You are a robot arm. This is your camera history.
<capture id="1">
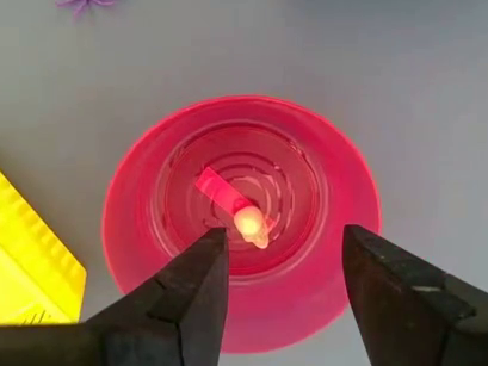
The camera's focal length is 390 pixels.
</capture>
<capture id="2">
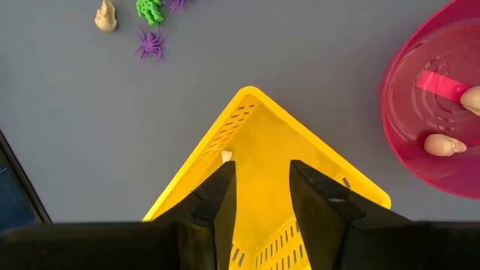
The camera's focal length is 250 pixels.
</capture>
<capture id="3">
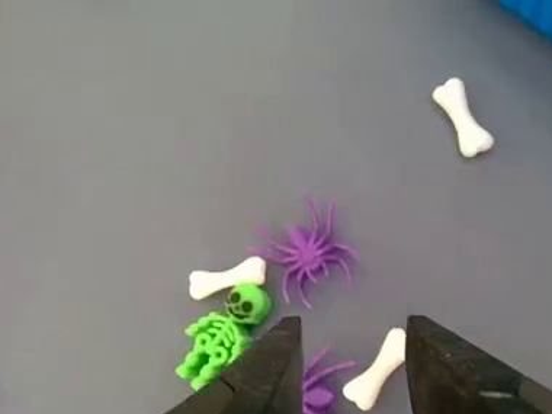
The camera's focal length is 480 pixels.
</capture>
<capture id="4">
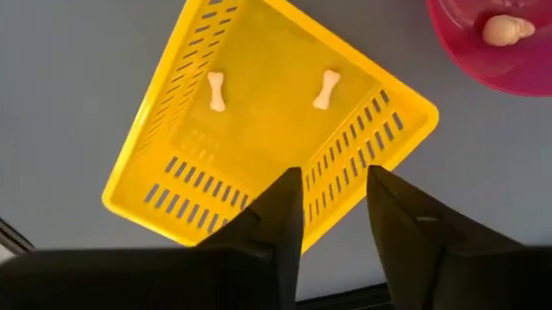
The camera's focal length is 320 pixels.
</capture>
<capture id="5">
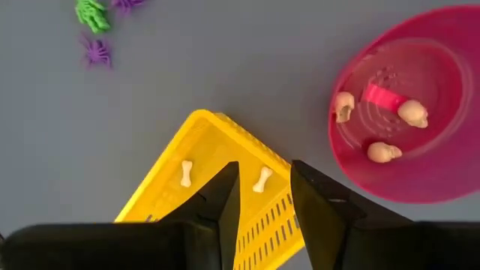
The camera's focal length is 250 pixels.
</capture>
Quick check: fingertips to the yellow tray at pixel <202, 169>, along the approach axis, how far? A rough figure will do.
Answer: 97 millimetres
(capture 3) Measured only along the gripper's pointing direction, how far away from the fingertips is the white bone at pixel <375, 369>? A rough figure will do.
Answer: 19 millimetres
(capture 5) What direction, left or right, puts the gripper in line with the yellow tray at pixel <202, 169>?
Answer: left
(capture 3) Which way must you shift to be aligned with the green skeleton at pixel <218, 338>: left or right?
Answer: left
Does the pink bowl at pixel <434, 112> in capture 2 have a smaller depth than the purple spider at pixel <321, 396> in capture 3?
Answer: no
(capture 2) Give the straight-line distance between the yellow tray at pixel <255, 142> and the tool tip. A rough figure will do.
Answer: 100 millimetres
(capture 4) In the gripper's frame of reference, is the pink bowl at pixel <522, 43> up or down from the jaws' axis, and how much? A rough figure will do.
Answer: up by 40 millimetres
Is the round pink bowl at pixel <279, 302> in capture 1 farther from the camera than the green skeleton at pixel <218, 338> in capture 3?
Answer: yes
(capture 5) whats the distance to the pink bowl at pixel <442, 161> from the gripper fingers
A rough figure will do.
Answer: 153 millimetres
